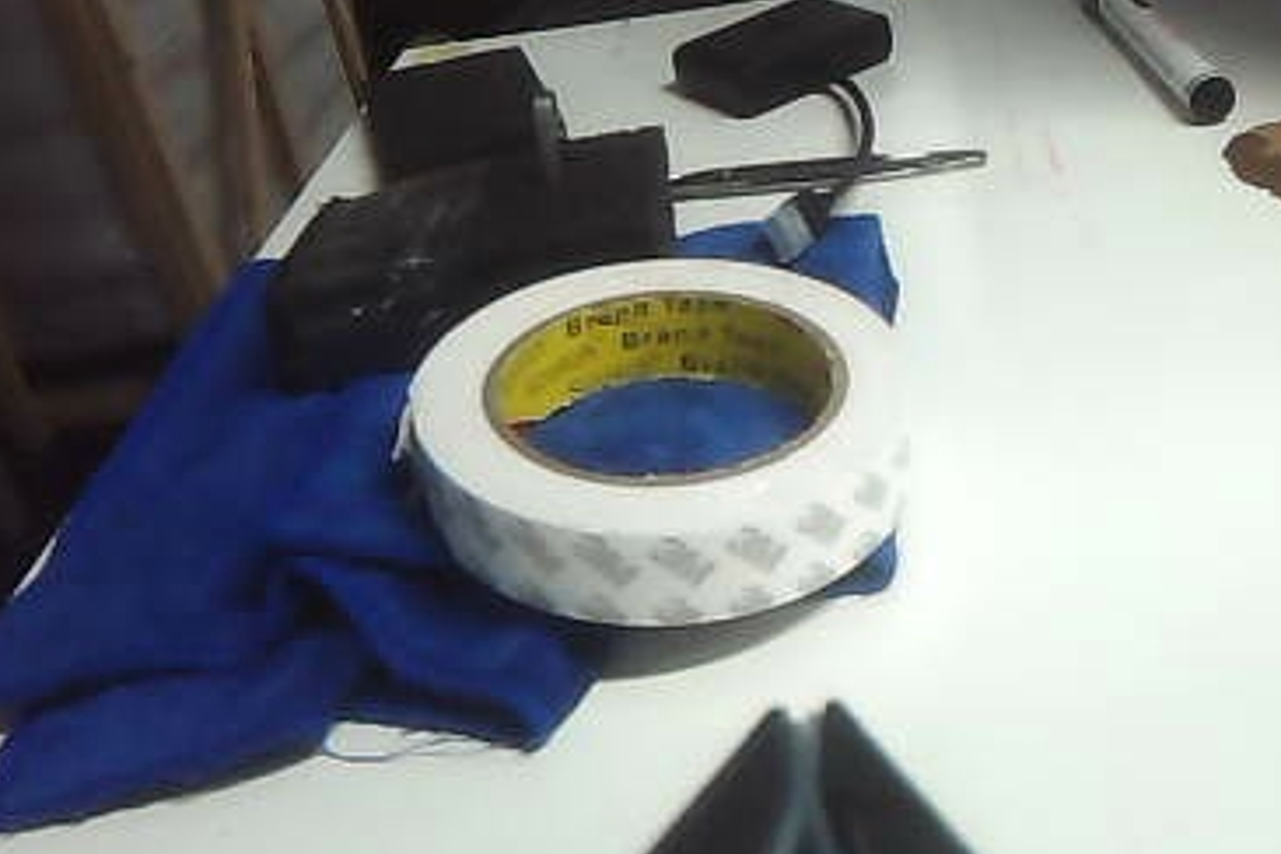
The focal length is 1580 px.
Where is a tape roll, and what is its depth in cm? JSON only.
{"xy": [743, 537], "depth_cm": 31.2}
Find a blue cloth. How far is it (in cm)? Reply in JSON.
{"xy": [253, 589], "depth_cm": 35.1}
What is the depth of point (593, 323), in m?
0.377
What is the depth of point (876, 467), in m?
0.327
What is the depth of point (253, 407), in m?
0.408
